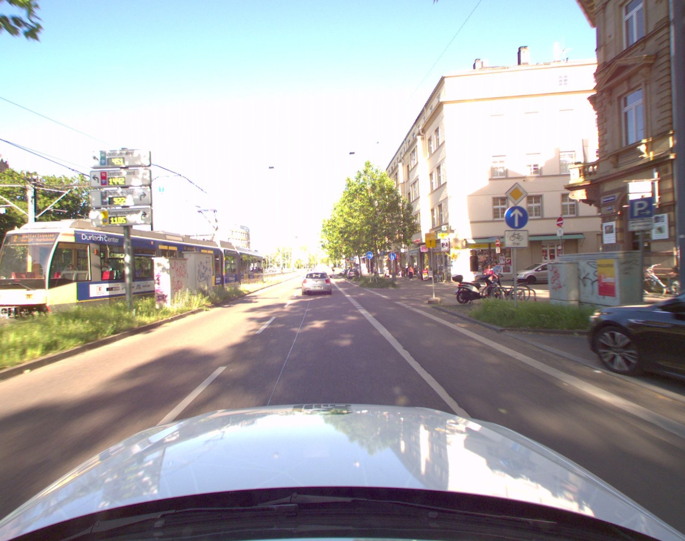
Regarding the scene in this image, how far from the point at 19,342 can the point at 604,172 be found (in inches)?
808

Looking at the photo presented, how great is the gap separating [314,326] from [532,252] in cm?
2668

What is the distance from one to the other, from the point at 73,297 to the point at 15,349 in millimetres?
6175

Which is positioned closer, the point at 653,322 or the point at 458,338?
the point at 653,322

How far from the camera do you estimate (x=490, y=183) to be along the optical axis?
30.5 m

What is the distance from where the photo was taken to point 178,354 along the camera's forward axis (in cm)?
628

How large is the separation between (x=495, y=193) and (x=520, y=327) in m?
24.8

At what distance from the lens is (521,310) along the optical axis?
8.95m

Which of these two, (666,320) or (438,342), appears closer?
(666,320)

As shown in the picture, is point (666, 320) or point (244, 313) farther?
point (244, 313)

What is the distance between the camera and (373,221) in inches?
1198

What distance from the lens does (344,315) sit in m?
11.6

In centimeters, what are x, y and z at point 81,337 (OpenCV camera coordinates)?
(-513, 130, 674)

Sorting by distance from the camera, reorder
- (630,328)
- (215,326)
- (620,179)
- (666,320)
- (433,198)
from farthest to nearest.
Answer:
(433,198) > (620,179) > (215,326) > (630,328) > (666,320)

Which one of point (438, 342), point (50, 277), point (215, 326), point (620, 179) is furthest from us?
point (620, 179)

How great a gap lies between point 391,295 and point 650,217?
13.5 metres

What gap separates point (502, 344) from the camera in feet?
23.3

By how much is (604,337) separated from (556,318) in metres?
3.17

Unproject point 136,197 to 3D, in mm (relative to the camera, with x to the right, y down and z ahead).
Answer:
(-6171, -2166, 10324)

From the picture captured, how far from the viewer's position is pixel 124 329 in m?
8.21

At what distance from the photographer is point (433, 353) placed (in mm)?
6396

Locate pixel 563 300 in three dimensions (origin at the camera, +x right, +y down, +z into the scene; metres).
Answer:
(5.49, 0.73, 9.48)

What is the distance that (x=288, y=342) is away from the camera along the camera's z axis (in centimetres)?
732
